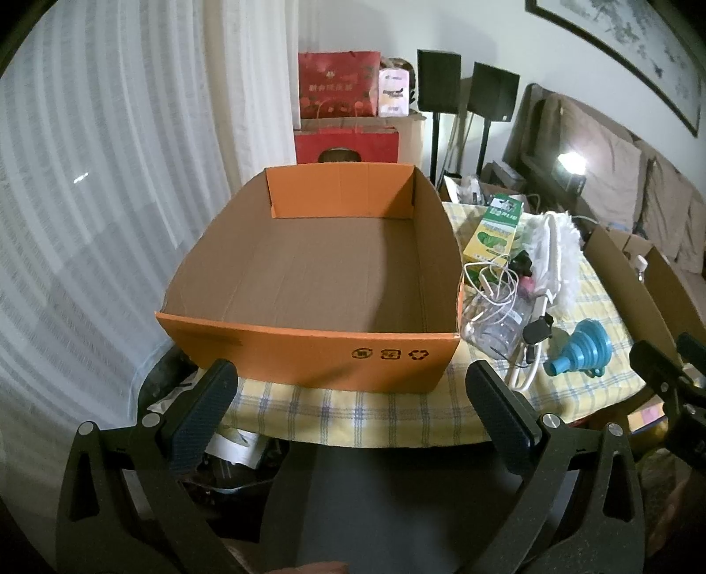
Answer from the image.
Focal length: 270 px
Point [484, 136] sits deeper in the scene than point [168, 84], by 0.66 meters.
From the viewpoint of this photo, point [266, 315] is 0.30 meters away.
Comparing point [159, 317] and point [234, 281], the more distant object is point [234, 281].
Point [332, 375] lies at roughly 0.21 meters from the camera.
